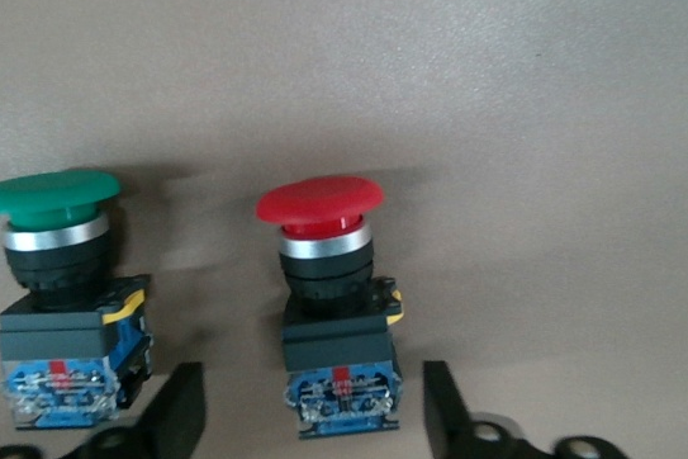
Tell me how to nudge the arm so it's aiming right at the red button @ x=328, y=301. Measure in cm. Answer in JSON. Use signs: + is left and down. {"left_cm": -0.6, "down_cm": -3.0}
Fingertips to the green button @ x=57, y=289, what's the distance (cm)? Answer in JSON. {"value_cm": 8.5}
